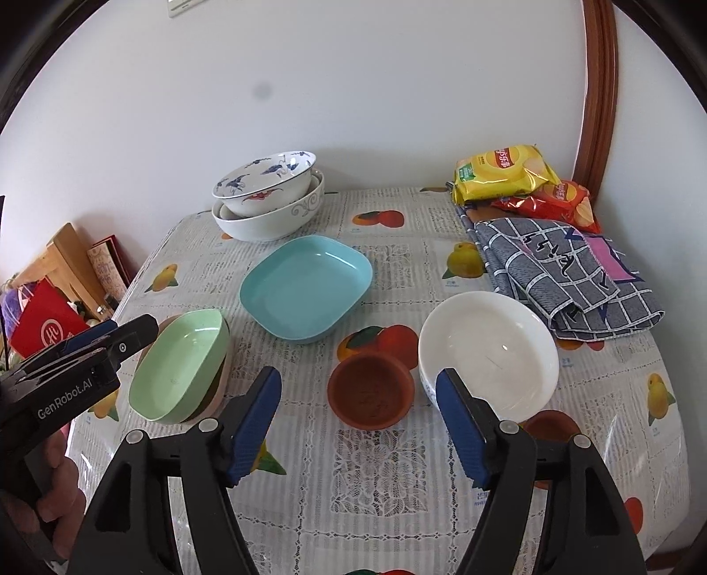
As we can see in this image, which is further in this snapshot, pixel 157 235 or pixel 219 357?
pixel 157 235

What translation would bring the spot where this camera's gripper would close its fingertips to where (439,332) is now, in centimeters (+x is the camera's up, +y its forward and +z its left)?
(1.1, 9.5, -6.7)

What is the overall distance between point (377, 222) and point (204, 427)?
399 millimetres

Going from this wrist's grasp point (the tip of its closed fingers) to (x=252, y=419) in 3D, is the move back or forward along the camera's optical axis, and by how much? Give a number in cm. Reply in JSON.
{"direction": "back", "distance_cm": 4.9}

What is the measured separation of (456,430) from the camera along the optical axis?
0.086 meters

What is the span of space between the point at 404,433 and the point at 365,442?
3.6 centimetres

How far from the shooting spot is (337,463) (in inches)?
7.98

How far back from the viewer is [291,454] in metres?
0.210

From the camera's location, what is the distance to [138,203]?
1.671ft

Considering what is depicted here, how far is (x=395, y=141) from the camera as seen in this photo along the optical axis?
45.3 centimetres

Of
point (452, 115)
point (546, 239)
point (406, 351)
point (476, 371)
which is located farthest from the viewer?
point (452, 115)

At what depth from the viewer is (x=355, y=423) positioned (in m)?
0.198

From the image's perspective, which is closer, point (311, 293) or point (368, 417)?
point (368, 417)

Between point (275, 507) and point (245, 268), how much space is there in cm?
31.9

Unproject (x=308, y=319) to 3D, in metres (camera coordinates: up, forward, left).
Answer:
(-0.019, 0.304, 0.057)

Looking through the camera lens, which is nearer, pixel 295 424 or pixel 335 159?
pixel 295 424

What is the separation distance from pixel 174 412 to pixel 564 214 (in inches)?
22.36

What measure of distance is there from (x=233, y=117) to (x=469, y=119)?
1.509 ft

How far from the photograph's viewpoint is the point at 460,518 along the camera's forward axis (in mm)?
157

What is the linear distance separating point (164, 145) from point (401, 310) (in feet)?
2.018

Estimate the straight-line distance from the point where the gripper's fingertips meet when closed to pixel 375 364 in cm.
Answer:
11.1

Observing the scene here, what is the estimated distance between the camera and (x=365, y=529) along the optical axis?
161mm

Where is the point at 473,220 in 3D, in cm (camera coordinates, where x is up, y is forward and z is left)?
(12.9, 39.1, -18.2)

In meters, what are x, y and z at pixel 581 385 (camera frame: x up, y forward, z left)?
(-0.089, 0.210, -0.240)

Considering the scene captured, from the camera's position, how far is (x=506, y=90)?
0.349 meters

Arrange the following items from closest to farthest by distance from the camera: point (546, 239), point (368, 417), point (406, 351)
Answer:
point (368, 417)
point (406, 351)
point (546, 239)

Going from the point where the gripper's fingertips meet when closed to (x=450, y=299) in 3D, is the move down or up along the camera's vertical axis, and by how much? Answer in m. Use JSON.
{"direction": "up", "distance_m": 0.039}
